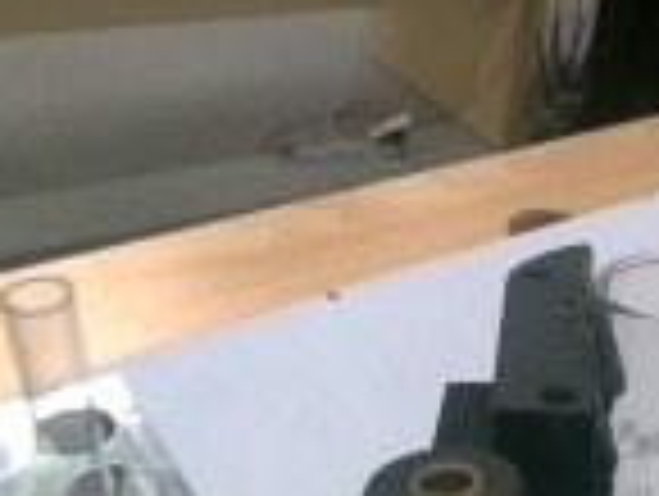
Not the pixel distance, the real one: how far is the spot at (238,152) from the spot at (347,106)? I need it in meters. 0.321 m
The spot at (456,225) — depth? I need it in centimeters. Approximately 52.4 cm.
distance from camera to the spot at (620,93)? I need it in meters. It's about 1.540 m away.
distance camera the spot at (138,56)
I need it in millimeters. Close to 2385 mm.
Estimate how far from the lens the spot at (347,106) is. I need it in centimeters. I'd say 223.3 cm.
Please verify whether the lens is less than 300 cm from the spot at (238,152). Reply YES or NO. YES
